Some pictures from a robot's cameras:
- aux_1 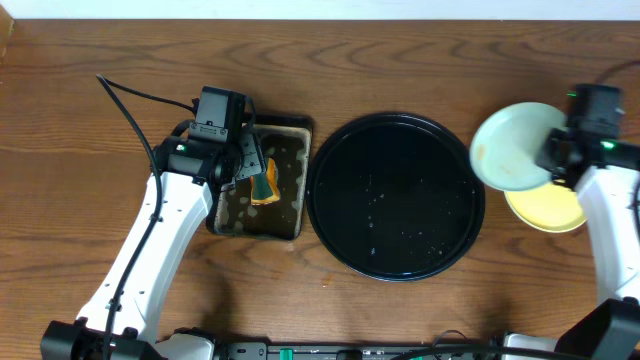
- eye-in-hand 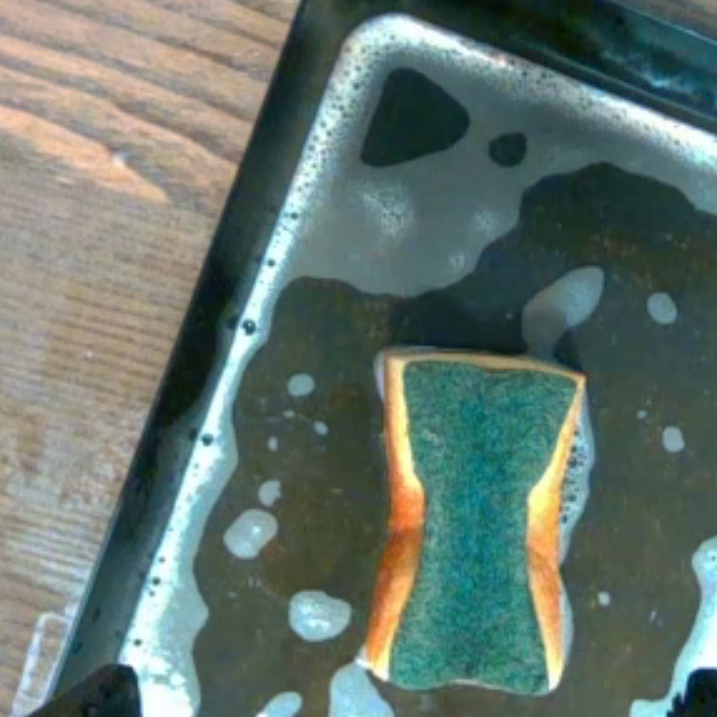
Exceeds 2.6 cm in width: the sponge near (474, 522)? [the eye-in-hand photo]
yes
